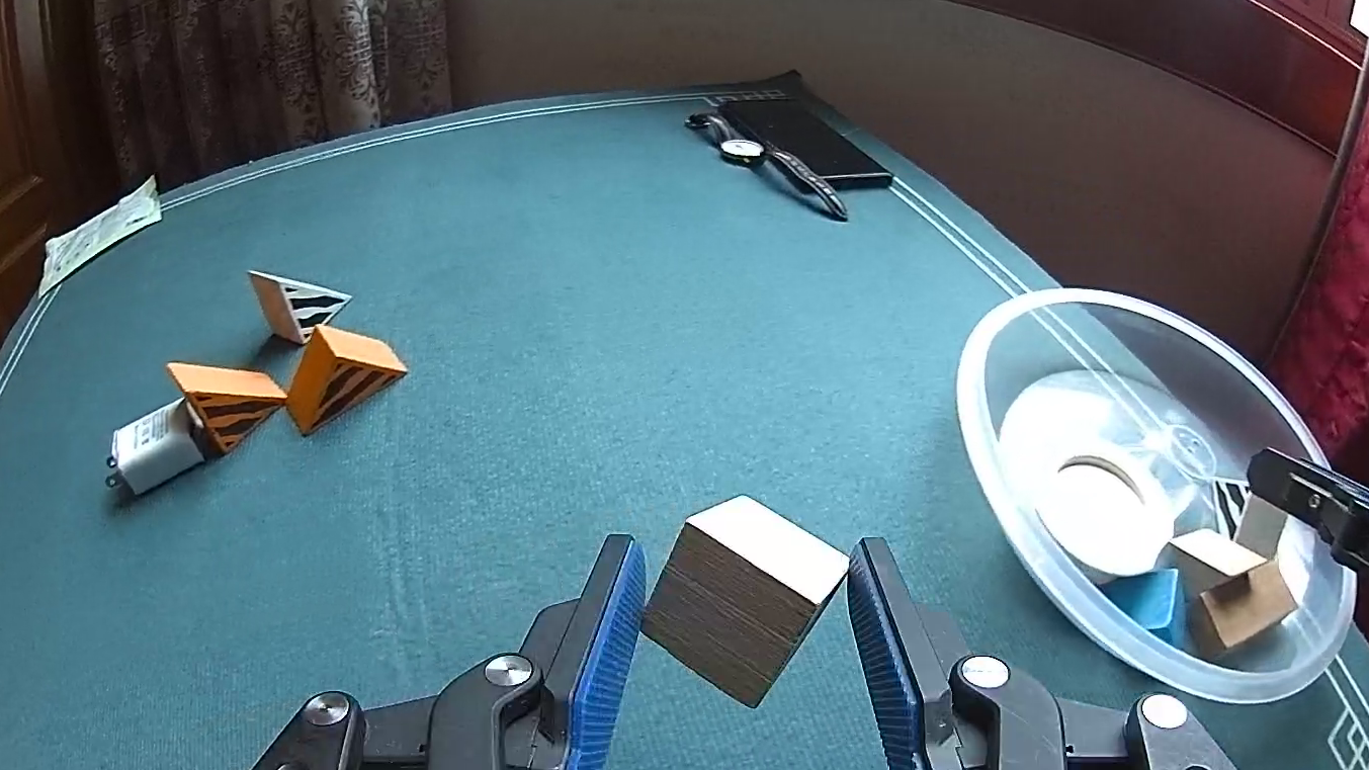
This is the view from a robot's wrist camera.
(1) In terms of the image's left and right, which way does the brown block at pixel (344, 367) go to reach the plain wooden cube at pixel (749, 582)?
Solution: right
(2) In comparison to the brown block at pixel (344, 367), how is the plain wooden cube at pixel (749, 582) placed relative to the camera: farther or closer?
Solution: closer
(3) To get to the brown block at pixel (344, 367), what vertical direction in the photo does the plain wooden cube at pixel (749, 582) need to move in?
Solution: up
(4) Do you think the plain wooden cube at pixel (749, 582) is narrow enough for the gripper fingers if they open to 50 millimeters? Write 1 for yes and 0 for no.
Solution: 1
